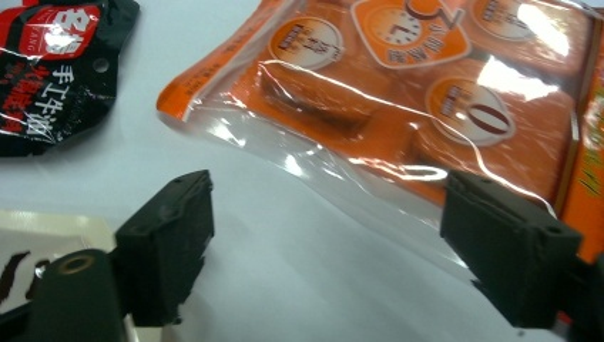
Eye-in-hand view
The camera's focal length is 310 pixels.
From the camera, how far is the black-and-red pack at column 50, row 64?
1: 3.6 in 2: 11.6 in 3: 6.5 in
3: 6.5 in
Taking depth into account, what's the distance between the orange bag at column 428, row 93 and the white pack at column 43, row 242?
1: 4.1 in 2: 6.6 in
2: 6.6 in
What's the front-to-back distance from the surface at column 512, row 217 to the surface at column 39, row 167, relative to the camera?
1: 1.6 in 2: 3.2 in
2: 3.2 in
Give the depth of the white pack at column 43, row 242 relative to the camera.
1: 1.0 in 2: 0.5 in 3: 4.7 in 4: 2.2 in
3: 4.7 in
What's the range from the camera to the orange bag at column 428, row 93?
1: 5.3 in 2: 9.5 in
1: 5.3 in
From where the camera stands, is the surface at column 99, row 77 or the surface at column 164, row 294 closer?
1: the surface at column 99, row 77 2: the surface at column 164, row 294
2: the surface at column 164, row 294
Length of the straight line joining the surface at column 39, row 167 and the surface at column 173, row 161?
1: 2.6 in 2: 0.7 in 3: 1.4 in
1: 2.6 in
